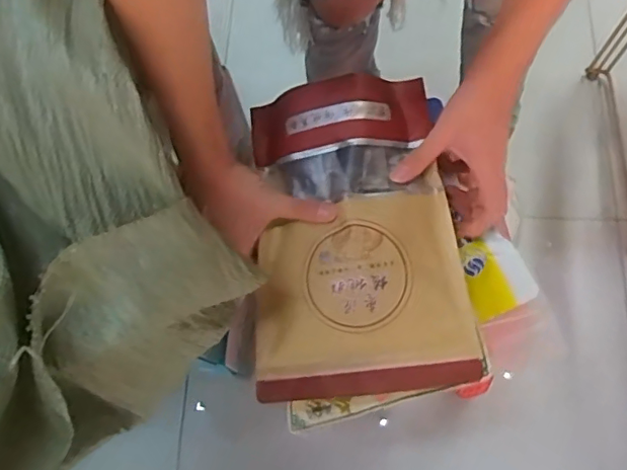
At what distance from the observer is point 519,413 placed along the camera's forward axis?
96.4 centimetres

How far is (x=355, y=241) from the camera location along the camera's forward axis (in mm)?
503

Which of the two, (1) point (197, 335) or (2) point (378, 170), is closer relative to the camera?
(1) point (197, 335)

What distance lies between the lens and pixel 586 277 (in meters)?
1.002

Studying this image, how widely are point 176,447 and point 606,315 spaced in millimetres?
773

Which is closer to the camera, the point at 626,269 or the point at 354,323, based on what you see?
the point at 354,323

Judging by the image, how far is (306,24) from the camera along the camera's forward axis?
2.437 feet

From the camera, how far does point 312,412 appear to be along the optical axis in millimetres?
571

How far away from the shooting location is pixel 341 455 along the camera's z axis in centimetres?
99.0

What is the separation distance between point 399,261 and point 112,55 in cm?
27.8

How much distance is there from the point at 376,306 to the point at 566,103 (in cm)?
88.5

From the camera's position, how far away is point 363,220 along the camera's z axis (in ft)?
1.668

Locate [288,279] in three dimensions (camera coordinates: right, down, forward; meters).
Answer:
(-0.023, 0.041, 0.523)

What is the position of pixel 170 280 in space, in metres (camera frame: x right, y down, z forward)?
(-0.098, 0.031, 0.392)

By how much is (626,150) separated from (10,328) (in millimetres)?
1100

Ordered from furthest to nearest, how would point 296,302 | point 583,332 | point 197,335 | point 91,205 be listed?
point 583,332 > point 296,302 > point 197,335 > point 91,205

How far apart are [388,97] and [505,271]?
200 mm

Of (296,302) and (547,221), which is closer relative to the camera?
(296,302)

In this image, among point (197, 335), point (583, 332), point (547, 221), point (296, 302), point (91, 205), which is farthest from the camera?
point (547, 221)

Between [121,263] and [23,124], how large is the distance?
112mm

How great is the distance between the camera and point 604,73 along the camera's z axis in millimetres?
1120

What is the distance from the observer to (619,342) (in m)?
0.979

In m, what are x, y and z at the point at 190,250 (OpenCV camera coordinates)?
(-0.086, 0.011, 0.401)
